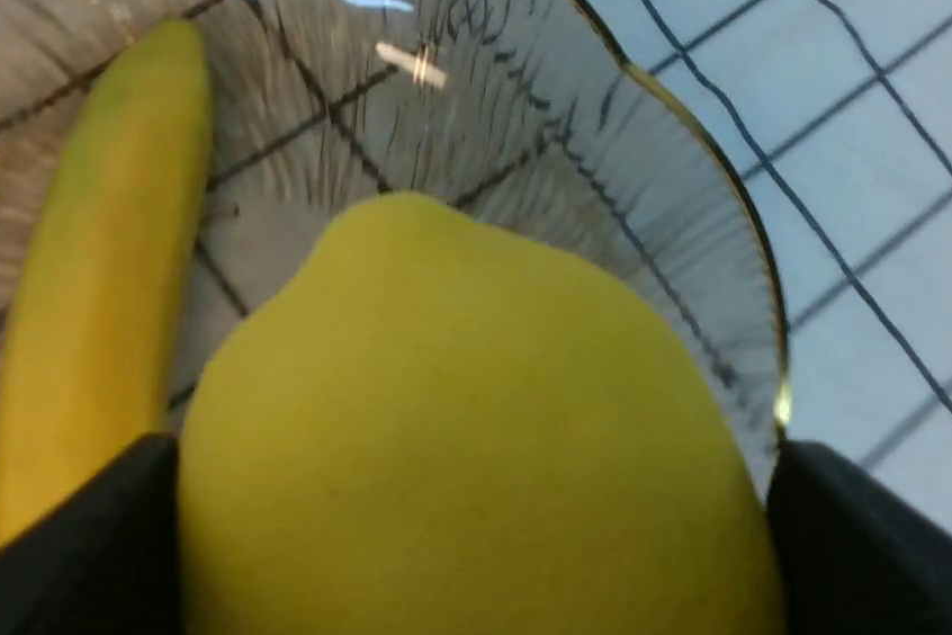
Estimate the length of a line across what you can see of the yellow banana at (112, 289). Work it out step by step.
Physical size ≈ 3.1 cm
Edges: (22, 273), (179, 301)
Apparent size = √((179 − 22)² + (301 − 273)²) = 159 px
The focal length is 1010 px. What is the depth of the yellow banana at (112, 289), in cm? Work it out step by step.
Depth = focal length × physical size ÷ apparent size = 1010 × 3.1 ÷ 159 = 19.7 cm
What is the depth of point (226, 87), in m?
0.244
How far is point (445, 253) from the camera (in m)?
0.105
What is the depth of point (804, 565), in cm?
10.5
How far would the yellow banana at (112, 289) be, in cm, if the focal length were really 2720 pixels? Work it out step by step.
Depth = focal length × physical size ÷ apparent size = 2720 × 3.1 ÷ 159 = 53.0 cm
